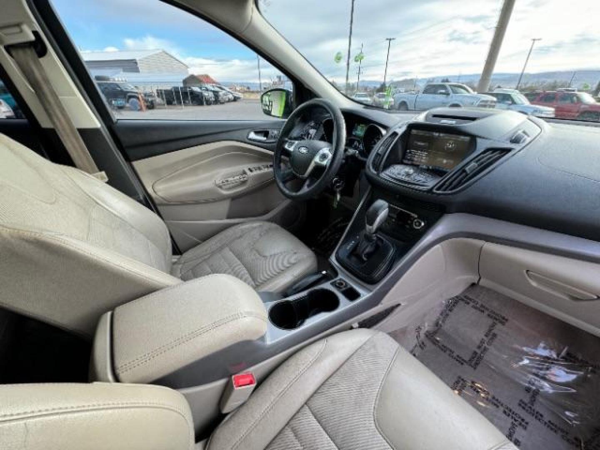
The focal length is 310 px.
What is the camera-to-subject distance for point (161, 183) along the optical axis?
164 centimetres

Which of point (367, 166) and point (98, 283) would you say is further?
point (367, 166)

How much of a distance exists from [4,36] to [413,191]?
165 centimetres

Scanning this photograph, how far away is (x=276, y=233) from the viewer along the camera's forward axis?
1396 mm

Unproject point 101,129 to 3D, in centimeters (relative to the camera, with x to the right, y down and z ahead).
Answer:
(-93, -45, 146)

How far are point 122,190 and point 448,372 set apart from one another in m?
1.63

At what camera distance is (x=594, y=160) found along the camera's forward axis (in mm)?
846

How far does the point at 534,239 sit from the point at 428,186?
0.33 metres

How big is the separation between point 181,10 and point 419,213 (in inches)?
51.7

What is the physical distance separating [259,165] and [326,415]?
1398mm

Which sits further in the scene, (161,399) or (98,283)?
(98,283)

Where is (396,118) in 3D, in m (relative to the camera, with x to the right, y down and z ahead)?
(0.45, -0.49, 1.45)

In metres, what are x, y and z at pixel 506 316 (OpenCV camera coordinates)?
(0.79, 0.35, 1.20)

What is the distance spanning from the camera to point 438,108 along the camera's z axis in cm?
125

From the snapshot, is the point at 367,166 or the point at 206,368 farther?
the point at 367,166

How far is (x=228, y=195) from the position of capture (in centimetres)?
174

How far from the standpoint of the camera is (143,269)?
27.5 inches

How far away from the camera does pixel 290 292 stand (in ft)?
3.66

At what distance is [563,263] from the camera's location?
2.60 feet

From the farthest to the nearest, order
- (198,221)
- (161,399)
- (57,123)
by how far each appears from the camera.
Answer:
1. (198,221)
2. (57,123)
3. (161,399)

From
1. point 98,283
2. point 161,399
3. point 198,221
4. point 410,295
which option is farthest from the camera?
point 198,221

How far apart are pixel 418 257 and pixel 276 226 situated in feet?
2.24

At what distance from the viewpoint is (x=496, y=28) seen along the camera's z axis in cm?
134
